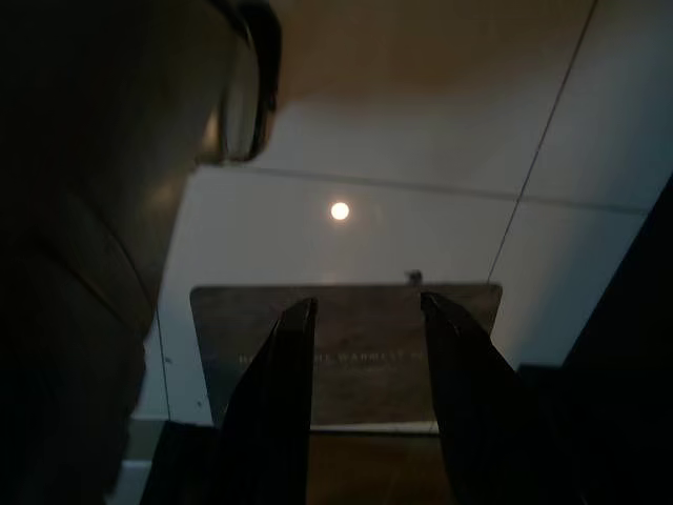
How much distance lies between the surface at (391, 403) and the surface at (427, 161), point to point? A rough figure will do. 0.54 m
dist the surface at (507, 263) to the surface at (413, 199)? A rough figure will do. 0.22 m
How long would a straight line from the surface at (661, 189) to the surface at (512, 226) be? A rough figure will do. 0.24 m
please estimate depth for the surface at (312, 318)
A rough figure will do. 0.10 m
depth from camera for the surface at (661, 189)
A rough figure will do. 0.69 m
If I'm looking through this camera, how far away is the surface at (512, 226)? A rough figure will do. 0.71 m
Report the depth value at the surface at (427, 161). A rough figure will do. 0.64 m
